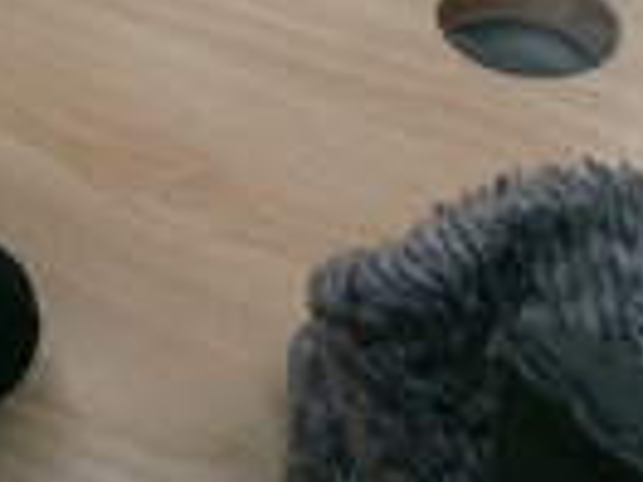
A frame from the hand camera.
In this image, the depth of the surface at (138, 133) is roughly 0.272 m.
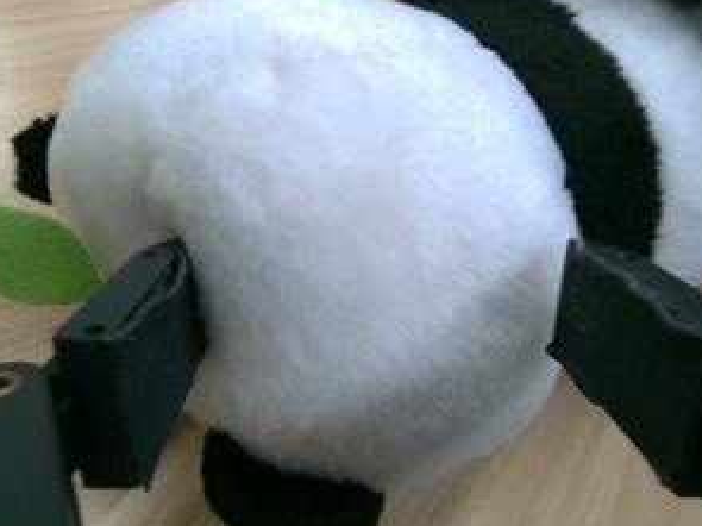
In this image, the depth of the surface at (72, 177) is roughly 0.112 m.
